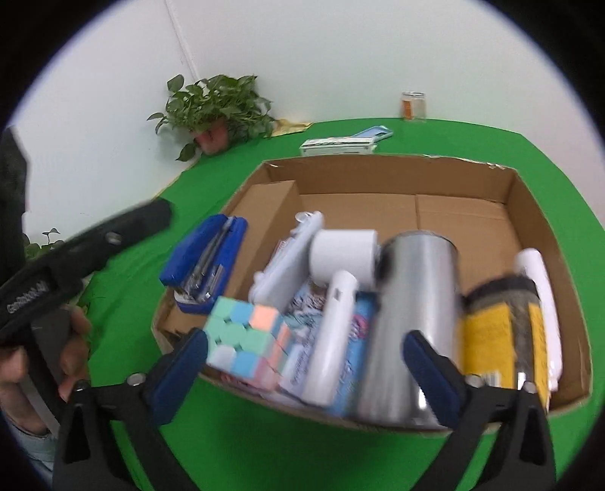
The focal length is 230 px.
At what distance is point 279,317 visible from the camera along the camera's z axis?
0.161 metres

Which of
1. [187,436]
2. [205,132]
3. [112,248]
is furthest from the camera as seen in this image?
[205,132]

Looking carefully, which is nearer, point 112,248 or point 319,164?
point 112,248

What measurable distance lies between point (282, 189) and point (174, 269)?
0.193 metres

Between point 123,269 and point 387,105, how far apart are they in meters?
0.953

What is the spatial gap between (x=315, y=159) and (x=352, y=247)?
0.228 meters

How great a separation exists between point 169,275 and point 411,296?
0.190 m

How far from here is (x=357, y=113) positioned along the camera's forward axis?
71.3 centimetres

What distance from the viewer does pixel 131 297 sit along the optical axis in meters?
0.346

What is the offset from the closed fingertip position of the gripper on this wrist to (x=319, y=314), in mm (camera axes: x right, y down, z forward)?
(13, 12, 73)

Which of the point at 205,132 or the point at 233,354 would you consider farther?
the point at 205,132

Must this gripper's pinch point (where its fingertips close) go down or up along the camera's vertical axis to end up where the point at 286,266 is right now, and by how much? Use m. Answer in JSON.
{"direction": "up", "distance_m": 0.031}

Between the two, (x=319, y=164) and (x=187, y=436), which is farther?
(x=319, y=164)

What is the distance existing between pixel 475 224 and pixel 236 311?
316 mm

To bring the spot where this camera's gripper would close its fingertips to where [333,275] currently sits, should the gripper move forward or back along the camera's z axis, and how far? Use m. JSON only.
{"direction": "forward", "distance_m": 0.062}

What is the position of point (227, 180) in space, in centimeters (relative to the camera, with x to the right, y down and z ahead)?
(-20.7, -21.8, 58.3)

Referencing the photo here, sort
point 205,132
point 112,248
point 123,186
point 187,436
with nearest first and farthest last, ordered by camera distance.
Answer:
point 112,248
point 187,436
point 123,186
point 205,132

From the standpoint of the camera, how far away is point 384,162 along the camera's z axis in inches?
12.42

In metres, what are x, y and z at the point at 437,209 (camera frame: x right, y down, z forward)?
(0.197, -0.075, 0.295)

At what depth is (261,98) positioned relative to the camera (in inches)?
28.24

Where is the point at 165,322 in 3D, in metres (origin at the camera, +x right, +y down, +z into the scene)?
(-0.144, 0.065, 0.204)

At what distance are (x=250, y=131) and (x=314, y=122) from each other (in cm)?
25.3

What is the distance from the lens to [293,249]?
8.20 inches

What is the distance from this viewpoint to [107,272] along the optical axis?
447 mm

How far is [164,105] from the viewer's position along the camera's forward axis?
626 mm

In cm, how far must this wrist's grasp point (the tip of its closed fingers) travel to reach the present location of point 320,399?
5.5

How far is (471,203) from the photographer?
282 mm
